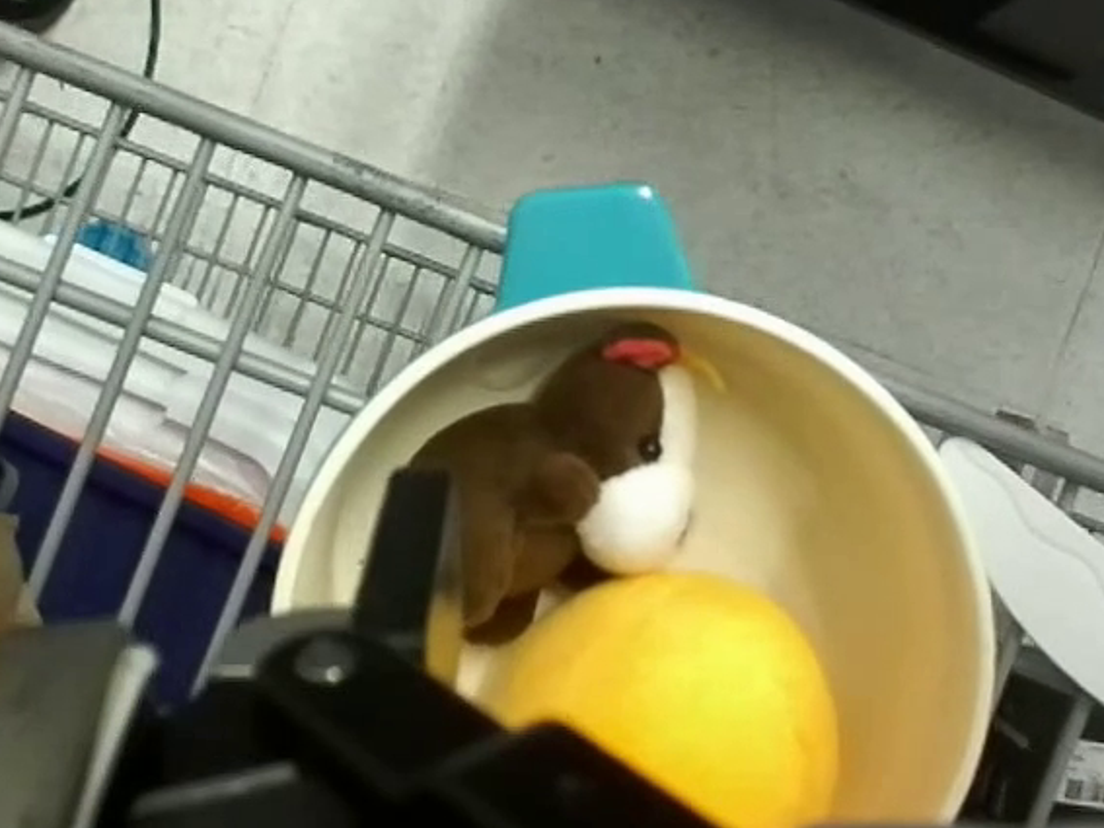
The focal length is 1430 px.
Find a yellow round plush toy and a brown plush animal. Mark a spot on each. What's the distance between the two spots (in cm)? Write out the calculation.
Yellow round plush toy: at (670, 663), depth ≈ 24.9 cm
Brown plush animal: at (567, 462), depth ≈ 25.3 cm
Difference in the image plane ≈ 3.9 cm
Depth difference = 25.3 − 24.9 = 0.4 cm
Distance = √(difference in the image plane² + depth difference²) = √(3.9² + 0.4²) = 3.9 cm
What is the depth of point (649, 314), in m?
0.251
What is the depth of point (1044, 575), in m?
0.306
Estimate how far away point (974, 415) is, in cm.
30.5
